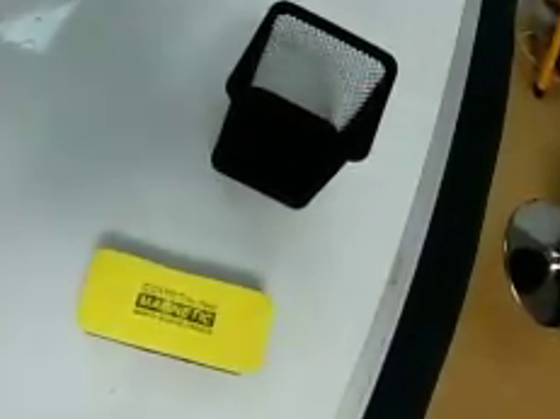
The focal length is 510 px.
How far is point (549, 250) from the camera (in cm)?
129.8
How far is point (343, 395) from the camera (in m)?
0.319
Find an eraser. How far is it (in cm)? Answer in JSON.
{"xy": [175, 308], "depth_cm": 28.5}
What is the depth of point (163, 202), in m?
0.326
